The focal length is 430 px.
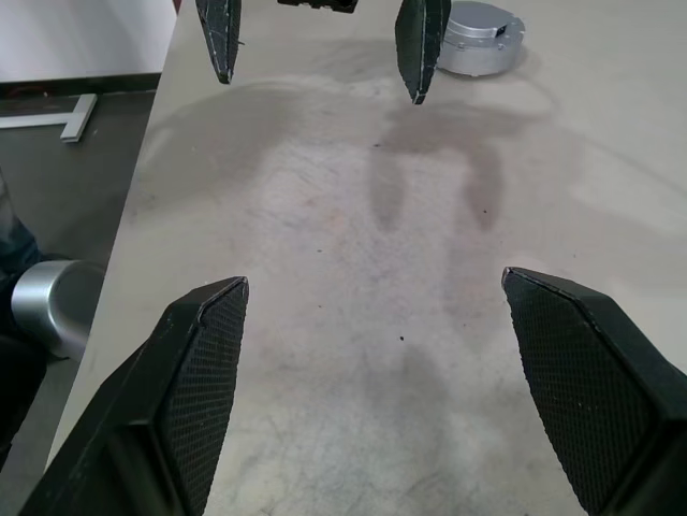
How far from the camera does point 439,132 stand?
1.097ft

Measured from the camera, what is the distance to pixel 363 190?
299 mm

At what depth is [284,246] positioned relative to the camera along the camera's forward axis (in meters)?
0.272

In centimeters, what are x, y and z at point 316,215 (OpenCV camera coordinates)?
(-1.6, -2.8, 28.7)

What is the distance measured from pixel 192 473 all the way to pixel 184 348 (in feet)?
0.066

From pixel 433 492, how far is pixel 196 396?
156 mm

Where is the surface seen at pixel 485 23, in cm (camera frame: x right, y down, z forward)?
(12.7, -20.3, 36.3)

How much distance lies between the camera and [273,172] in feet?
1.032

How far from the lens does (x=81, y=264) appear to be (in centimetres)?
39.7

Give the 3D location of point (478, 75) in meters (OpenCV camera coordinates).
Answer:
(0.125, -0.163, 0.378)

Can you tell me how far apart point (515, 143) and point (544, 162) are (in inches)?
1.07

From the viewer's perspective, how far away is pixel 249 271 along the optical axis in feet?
0.861

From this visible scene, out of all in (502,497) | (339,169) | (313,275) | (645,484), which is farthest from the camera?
(339,169)

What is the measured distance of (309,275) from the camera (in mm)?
258

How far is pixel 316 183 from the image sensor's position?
305 mm

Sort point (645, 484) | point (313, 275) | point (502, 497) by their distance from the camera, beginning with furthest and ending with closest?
point (313, 275), point (502, 497), point (645, 484)

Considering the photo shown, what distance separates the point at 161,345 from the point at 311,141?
0.286 metres

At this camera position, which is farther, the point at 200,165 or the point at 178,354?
the point at 200,165

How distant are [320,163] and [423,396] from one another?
184 millimetres

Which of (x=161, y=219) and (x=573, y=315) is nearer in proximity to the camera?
(x=573, y=315)

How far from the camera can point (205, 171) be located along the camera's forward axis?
1.047 ft

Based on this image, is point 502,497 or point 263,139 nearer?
point 502,497

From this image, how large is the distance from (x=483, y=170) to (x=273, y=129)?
0.551 ft
